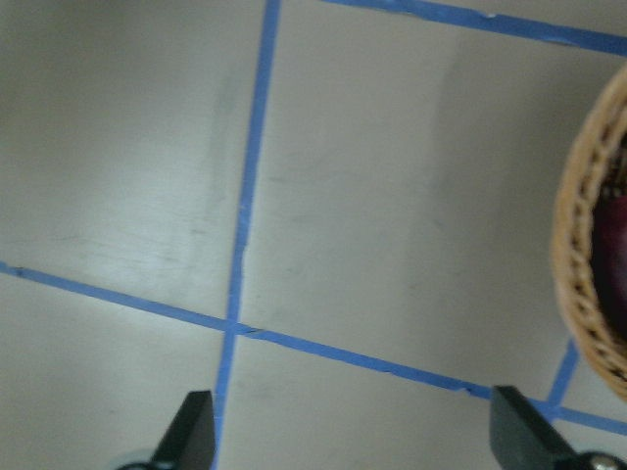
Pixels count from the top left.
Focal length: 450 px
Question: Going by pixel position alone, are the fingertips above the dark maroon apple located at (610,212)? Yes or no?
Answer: No.

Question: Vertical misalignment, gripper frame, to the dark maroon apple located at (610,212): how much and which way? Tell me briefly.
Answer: Roughly 2.5 inches up.

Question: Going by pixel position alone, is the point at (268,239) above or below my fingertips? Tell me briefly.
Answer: The point at (268,239) appears above the fingertips in the camera image.

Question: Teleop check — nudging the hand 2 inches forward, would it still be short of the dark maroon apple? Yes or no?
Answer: yes

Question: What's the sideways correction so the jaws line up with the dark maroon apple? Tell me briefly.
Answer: It comes to 5.4 inches to the right.

